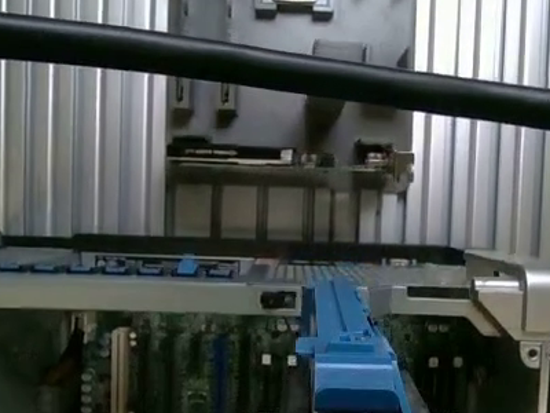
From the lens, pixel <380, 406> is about 0.110 metres away.
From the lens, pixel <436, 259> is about 0.441 metres away.
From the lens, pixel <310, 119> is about 0.453 metres away.
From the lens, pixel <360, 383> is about 0.112 metres away.
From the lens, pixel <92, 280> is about 0.298 metres away.
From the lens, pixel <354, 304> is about 0.171 metres away.
